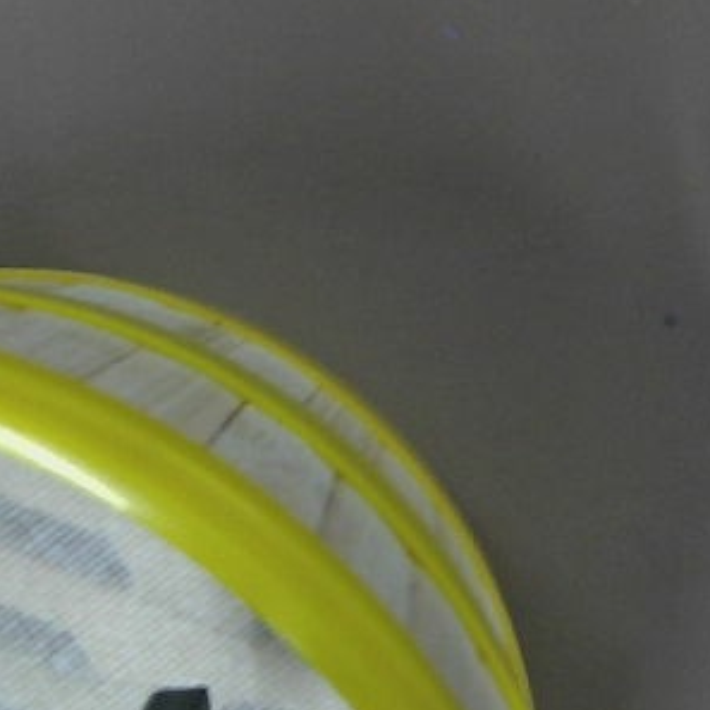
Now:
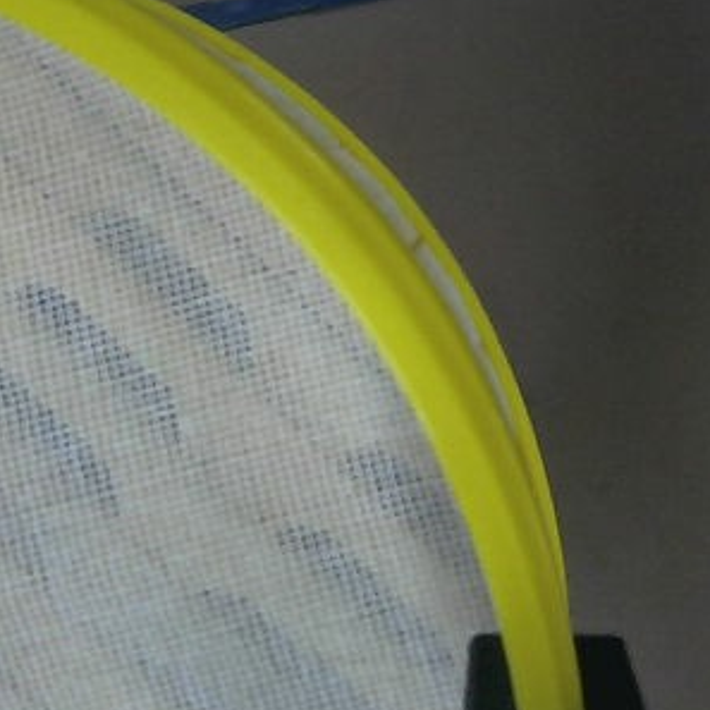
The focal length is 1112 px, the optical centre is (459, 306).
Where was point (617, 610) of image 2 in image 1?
out of view
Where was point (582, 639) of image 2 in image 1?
on the gripper
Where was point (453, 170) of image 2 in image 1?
out of view
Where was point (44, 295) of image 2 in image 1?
out of view
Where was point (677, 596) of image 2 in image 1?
out of view
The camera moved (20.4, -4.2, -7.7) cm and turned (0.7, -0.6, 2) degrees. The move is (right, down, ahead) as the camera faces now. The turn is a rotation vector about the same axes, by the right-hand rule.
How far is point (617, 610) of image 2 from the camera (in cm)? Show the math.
Match in image 1: out of view, so can't triangulate
Depth by eye ≈ 33.0 cm
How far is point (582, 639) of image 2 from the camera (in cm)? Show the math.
Match in image 1: it moves with the camera, so can't triangulate
Depth by eye ≈ 15.7 cm
